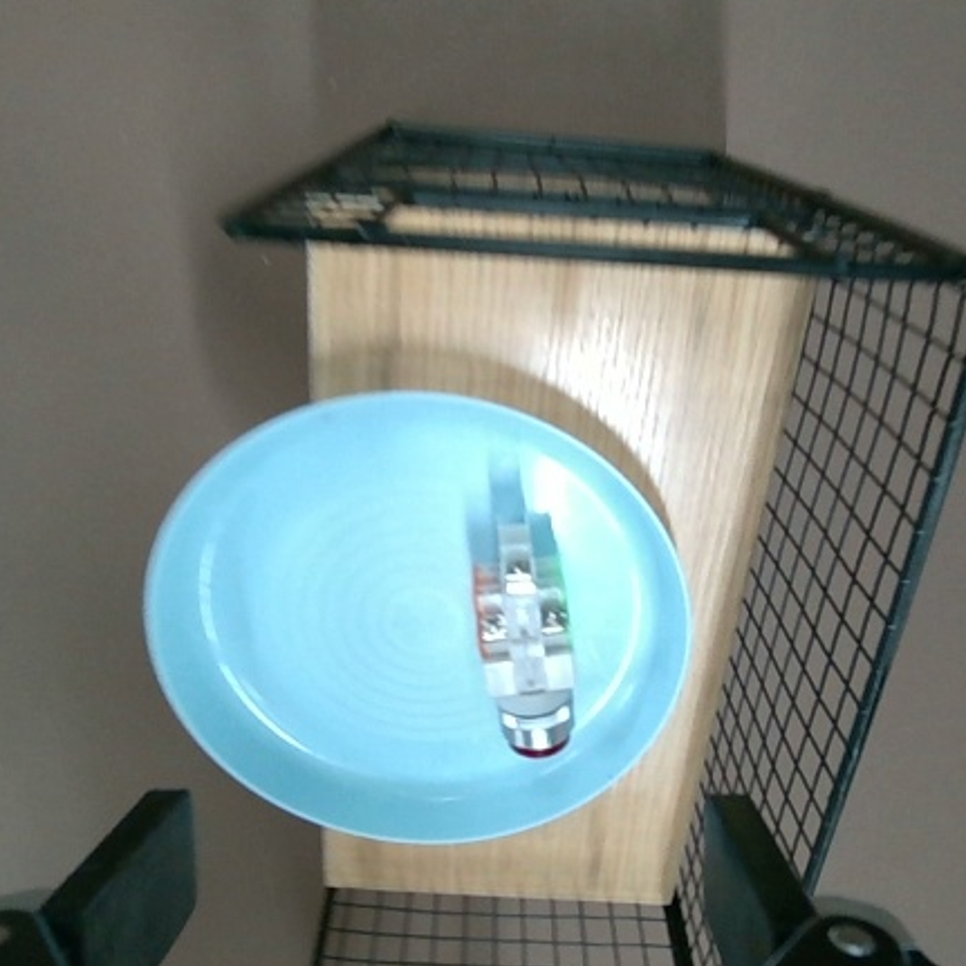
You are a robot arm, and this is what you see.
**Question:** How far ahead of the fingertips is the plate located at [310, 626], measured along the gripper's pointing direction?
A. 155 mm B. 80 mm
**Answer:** A.

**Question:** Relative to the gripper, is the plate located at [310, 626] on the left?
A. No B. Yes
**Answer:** B.

